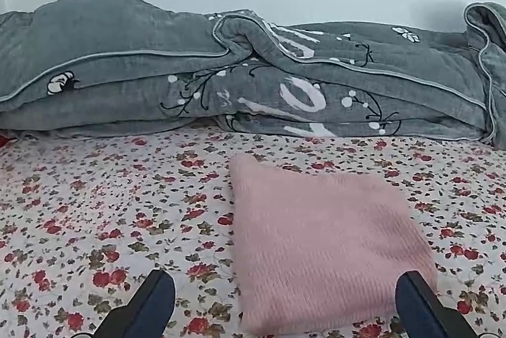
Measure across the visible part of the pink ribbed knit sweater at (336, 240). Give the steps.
True size ≈ 19.4 cm
Opposite edges: (234, 245), (424, 237)
Apparent size = √((424 − 234)² + (245 − 237)²) = 190 px
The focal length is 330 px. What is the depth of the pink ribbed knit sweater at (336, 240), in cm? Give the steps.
Distance from the camera = focal length × true size / apparent size = 330 × 19.4 / 190 = 33.7 cm
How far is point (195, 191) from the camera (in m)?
0.49
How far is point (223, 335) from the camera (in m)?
0.28
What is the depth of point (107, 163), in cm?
54.6
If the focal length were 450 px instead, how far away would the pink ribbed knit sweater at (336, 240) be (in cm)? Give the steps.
Distance from the camera = focal length × true size / apparent size = 450 × 19.4 / 190 = 45.9 cm
